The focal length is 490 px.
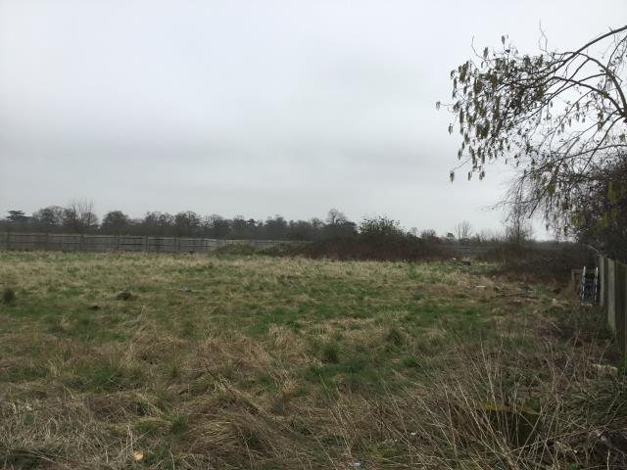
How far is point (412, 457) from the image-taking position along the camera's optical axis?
287cm

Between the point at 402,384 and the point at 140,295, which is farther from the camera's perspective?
the point at 140,295

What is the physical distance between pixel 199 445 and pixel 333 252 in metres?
40.1

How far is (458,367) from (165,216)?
67158 mm

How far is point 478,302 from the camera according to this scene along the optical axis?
43.4ft

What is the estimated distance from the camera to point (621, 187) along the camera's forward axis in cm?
559

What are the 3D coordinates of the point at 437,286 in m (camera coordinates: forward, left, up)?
(16.36, -4.15, -1.72)

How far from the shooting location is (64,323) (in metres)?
8.78

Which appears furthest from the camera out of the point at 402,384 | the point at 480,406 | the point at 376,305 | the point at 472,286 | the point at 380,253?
the point at 380,253

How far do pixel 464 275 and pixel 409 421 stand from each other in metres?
20.1

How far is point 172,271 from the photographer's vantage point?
19.3 metres

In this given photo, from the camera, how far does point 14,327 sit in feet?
28.6

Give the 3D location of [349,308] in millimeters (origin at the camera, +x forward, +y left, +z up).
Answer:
(11344, -830, -1718)

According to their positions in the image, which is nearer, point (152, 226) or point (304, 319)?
point (304, 319)

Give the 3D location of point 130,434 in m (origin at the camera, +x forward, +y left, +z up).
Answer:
(3.84, 1.44, -1.57)

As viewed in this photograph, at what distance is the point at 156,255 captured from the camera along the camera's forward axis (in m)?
35.6

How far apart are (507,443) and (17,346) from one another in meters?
6.92

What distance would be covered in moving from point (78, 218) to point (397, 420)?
202ft

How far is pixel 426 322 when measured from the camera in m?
9.85

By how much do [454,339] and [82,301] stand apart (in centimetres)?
895

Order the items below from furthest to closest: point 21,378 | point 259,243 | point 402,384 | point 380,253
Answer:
point 259,243 → point 380,253 → point 21,378 → point 402,384

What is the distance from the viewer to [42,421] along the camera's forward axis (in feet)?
13.2

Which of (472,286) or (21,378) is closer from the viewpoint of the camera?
(21,378)
